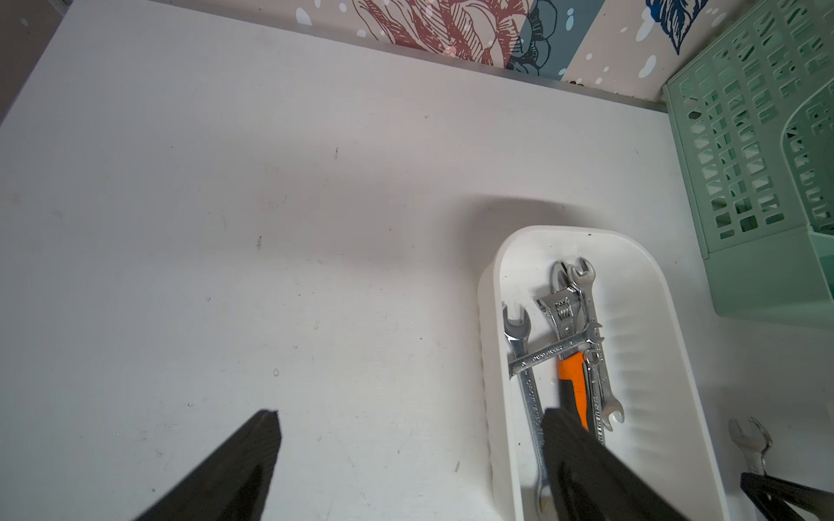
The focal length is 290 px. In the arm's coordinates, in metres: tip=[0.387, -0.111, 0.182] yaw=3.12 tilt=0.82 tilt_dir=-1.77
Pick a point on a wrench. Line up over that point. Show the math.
Wrench: pixel (750, 440)
Where the gripper would land: (375, 385)
Error right in the picture ≈ 0.386 m
Error up in the picture ≈ -0.055 m
Picture right, in the arm's axes = (cos(yaw), sin(yaw)) = (cos(3.12), sin(3.12)) = (-1.000, 0.022)
Picture up, in the arm's axes = (-sin(yaw), cos(yaw)) = (-0.022, -1.000)
Move = error right × picture right + error up × picture up = 0.386 × (-1.000, 0.022) + (-0.055) × (-0.022, -1.000) = (-0.385, 0.063) m
Goal = tip + move = (0.387, -0.111) + (-0.385, 0.063) = (0.002, -0.048) m
Length of the move = √((-0.385)² + 0.063²) = 0.390 m
Lined up before moving (within 0.02 m)? 0.390 ≥ 0.02, so no
